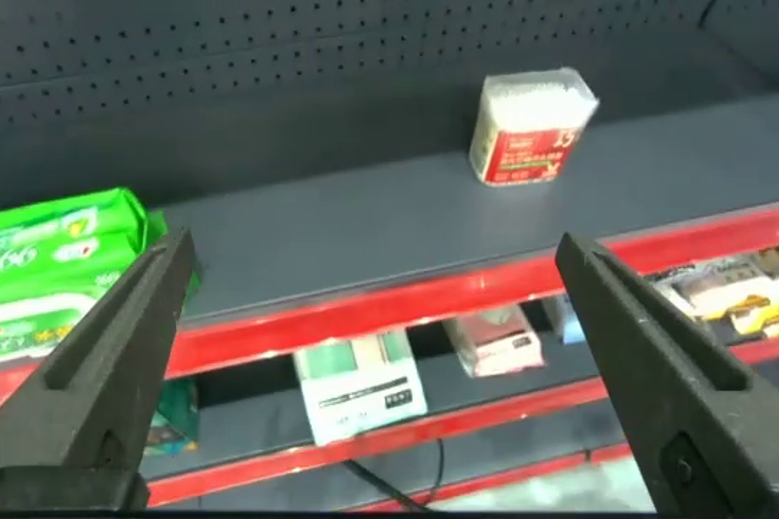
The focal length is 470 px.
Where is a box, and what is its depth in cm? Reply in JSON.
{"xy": [358, 374], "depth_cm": 69.6}
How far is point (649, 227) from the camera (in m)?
0.393
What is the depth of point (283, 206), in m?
0.436
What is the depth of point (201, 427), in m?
0.733
